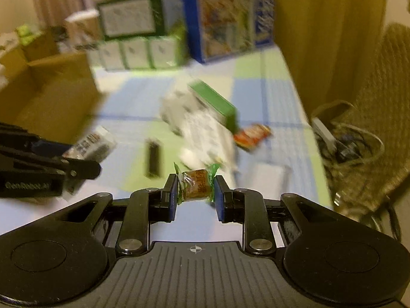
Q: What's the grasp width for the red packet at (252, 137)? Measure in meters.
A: About 0.040 meters across.
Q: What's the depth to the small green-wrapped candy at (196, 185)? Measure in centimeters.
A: 13.2 centimeters or so.
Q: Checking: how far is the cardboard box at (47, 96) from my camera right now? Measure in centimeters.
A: I'd estimate 33.3 centimeters.
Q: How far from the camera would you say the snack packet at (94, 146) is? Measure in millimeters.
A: The camera is 207 millimeters from the snack packet at (94, 146).
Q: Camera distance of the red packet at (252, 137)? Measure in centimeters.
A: About 37.4 centimeters from the camera.
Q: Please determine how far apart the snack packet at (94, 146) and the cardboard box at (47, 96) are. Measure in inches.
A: Approximately 8.6 inches.
